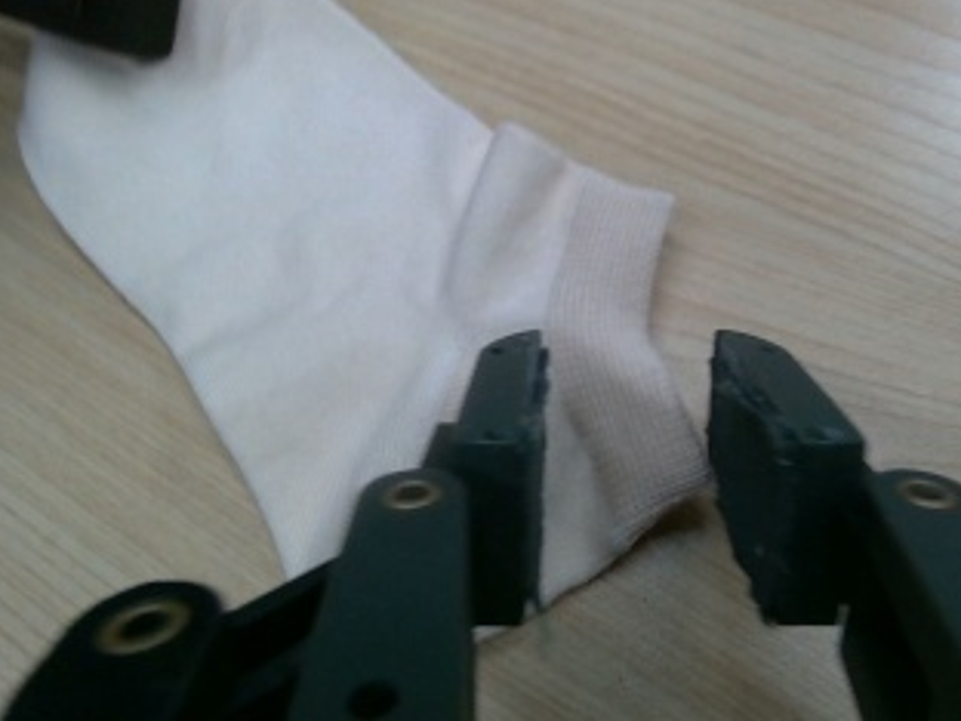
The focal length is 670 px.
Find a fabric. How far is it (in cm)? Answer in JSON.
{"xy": [334, 235], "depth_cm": 13.3}
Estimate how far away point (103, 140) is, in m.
0.16
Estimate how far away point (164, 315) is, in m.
0.14
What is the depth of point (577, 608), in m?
0.10
